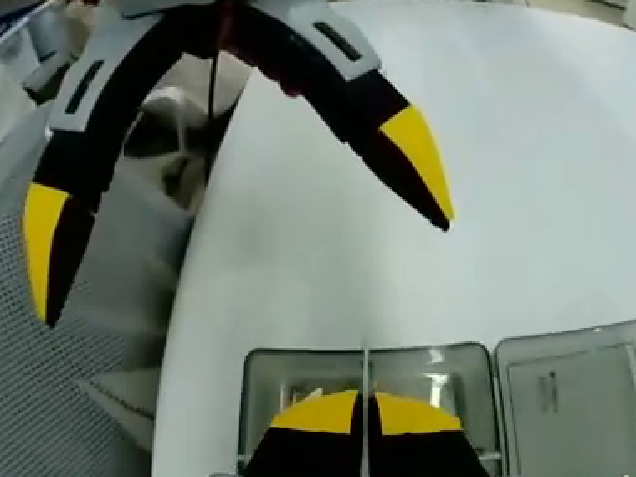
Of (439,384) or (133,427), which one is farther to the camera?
(133,427)

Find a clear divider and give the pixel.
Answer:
(365, 369)

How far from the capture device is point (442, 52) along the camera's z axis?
0.388 meters

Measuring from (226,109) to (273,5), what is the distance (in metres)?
0.845

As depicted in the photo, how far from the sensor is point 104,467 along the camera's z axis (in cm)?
16.5

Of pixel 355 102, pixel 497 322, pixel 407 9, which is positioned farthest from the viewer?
pixel 407 9

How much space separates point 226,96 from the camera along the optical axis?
2.930ft

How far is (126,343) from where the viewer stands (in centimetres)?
21.4

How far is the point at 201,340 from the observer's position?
0.723ft

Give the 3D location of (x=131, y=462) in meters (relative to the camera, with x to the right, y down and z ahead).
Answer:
(-0.134, 0.151, 0.182)

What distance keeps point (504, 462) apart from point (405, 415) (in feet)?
0.265

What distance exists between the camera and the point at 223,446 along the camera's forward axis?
0.178 metres

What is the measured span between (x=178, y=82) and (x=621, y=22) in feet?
13.675

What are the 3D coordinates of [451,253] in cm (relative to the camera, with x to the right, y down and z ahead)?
(8.9, 1.0, 22.7)

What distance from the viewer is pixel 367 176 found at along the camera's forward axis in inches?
10.96

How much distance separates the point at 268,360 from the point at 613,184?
314 mm

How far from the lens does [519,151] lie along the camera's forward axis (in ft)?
0.888

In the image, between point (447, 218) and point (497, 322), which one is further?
point (497, 322)
